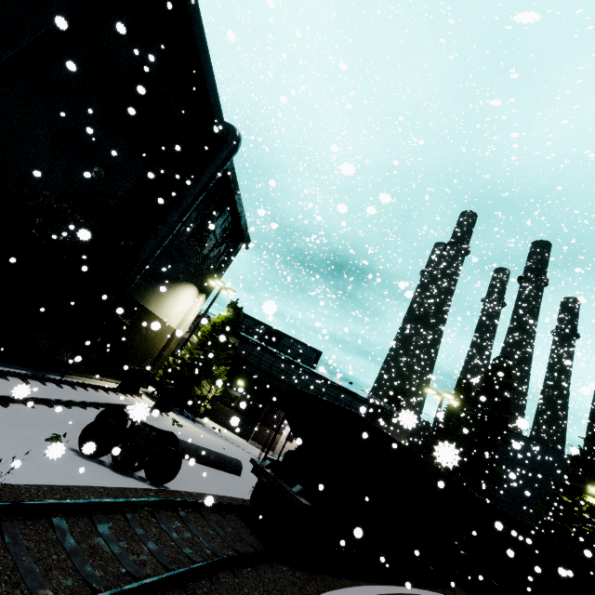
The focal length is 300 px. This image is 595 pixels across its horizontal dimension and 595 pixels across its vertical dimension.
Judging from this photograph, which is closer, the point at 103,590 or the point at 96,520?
the point at 103,590

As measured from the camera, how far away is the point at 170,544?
20.4 ft

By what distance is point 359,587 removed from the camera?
30.6 feet

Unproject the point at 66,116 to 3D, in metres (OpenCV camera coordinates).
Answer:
(-8.22, -6.43, 10.59)

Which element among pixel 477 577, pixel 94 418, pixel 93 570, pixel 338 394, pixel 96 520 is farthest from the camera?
pixel 338 394

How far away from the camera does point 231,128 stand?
1791cm

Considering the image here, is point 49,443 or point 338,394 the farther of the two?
point 338,394

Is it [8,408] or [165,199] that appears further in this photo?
[165,199]

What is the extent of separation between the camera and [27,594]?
12.2ft

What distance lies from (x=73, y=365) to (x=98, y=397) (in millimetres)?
3820

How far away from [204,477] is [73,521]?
6.74 metres

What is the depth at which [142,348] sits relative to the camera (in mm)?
21703

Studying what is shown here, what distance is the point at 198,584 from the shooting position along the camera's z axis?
5.47 m

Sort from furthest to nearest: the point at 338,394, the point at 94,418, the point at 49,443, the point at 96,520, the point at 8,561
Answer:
the point at 338,394 → the point at 94,418 → the point at 49,443 → the point at 96,520 → the point at 8,561

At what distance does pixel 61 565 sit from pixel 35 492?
201cm

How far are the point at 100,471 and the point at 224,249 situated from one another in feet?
69.2

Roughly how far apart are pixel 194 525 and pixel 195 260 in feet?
61.3

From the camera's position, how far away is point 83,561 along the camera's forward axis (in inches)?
182

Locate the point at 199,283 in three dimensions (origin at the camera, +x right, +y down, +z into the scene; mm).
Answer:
(-8345, -1226, 25312)

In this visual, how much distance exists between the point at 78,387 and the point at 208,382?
9568mm

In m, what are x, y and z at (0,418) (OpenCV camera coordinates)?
(-7.59, 3.10, 7.60)

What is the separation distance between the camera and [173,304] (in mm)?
22953

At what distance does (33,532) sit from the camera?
4.68 metres
